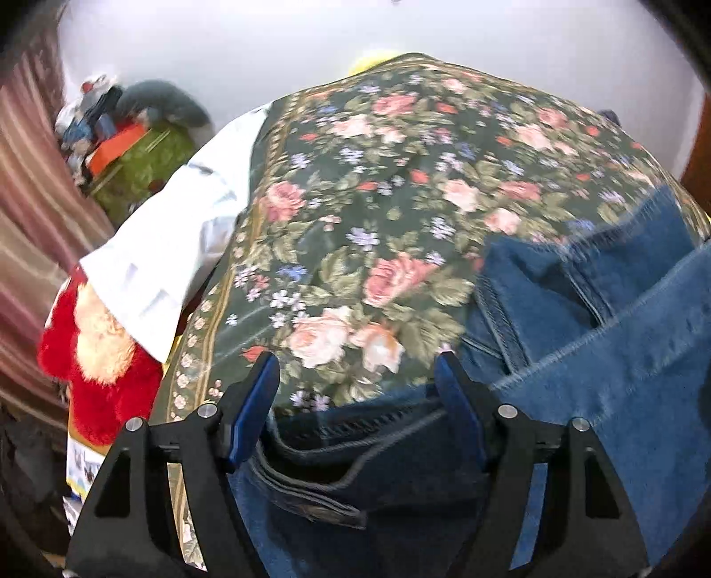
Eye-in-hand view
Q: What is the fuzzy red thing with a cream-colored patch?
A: It looks like a plush toy.
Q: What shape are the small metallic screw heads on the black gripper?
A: Round
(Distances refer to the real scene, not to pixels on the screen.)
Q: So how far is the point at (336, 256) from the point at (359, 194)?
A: about 3.0 inches
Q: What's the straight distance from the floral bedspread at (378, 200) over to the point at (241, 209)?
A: about 7.4 inches
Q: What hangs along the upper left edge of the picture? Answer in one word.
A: Curtain
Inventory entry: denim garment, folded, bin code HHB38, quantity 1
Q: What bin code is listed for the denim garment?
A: The bin code listed is HHB38.
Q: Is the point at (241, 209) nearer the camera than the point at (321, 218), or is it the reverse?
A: the point at (321, 218)
